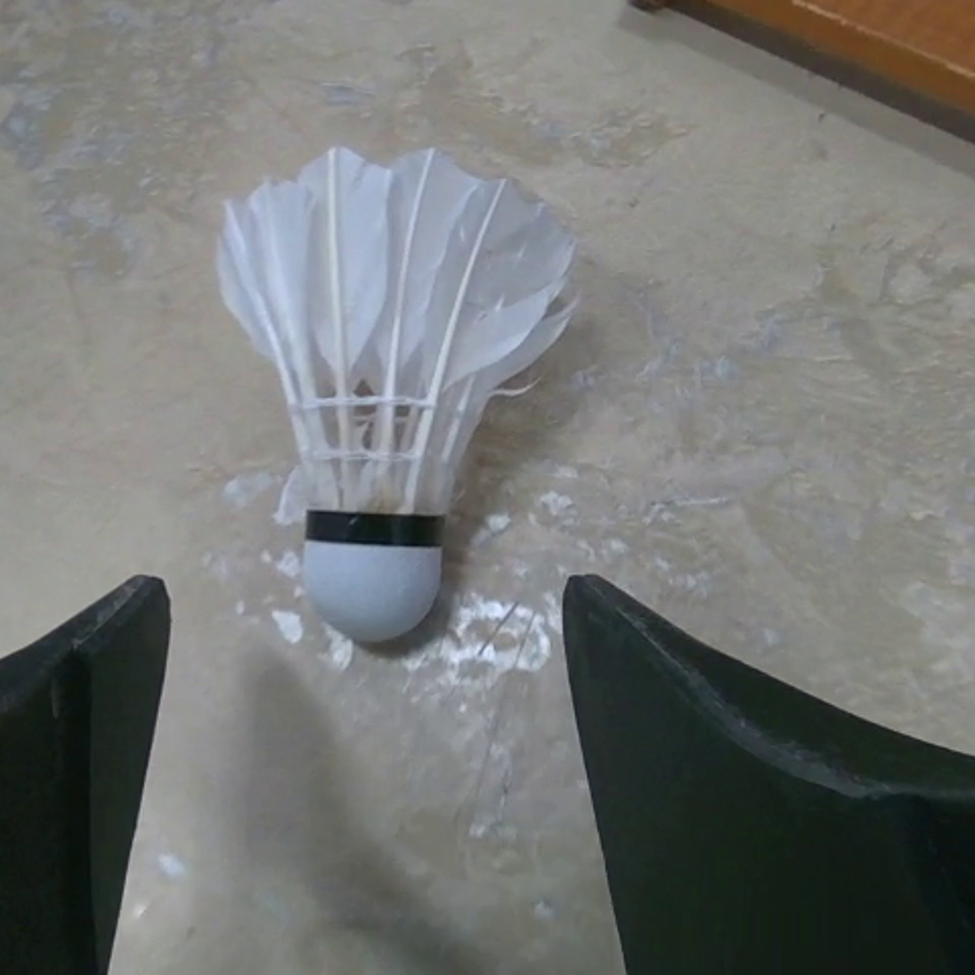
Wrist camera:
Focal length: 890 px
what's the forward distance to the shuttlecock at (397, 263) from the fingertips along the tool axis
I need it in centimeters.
4.3 cm
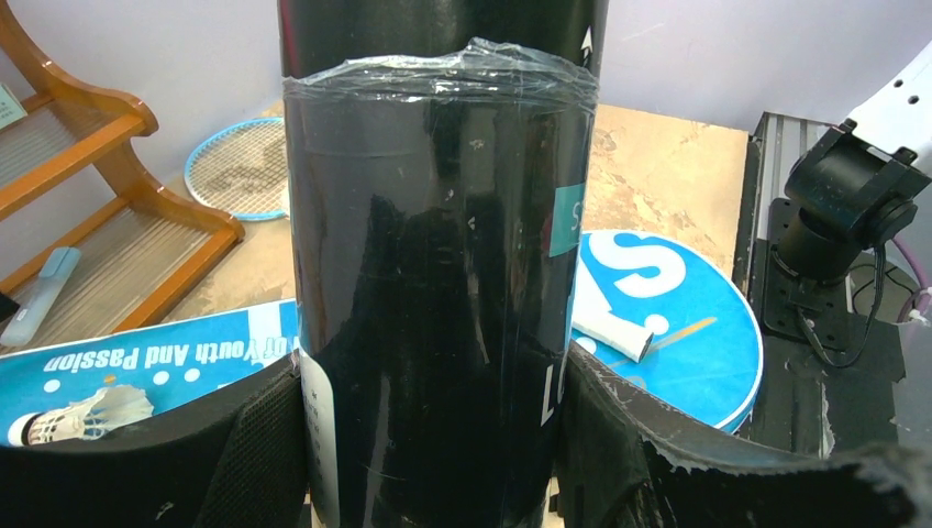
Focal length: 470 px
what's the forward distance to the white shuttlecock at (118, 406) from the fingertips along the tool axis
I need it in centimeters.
7.8 cm
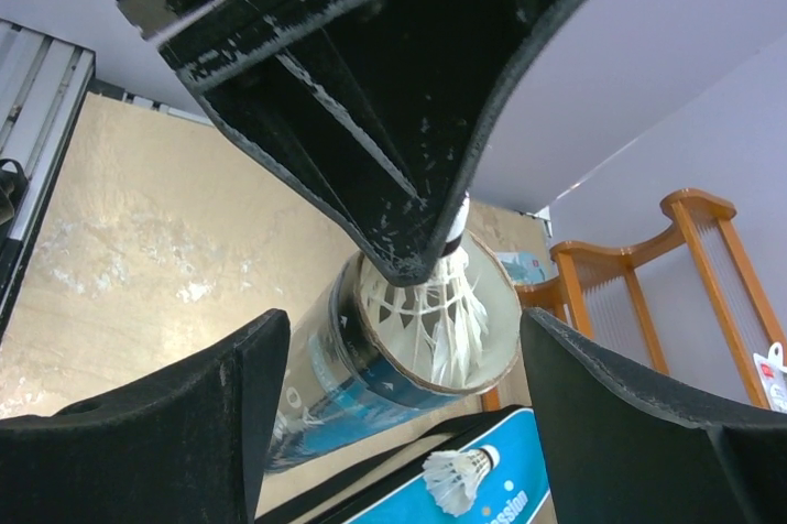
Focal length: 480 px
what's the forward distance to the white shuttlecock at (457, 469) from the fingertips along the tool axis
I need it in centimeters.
6.1 cm
